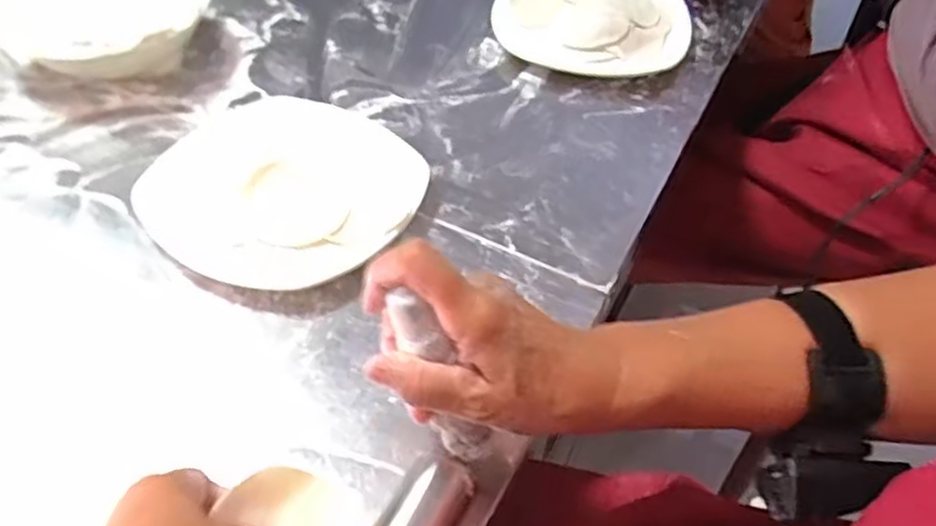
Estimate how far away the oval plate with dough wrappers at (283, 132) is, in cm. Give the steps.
Opposite edges: (130, 193), (426, 193)
True size ~ 21.3 cm
Size in pixels = 426 - 130 = 296 px
Focal length ~ 730 px
Depth = focal length * true size / size in pixels = 730 * 21.3 / 296 = 52.5 cm
